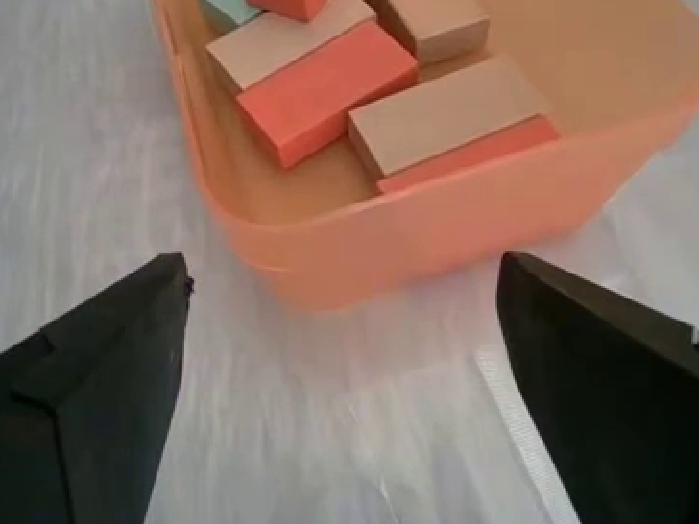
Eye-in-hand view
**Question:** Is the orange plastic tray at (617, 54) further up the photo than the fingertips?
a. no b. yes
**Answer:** b

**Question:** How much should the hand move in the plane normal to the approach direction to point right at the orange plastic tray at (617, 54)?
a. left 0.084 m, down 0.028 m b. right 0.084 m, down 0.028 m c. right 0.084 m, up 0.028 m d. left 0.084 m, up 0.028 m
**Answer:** c

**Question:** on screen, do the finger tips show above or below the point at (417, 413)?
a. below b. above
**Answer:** b

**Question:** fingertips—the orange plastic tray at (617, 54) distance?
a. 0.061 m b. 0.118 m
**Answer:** b

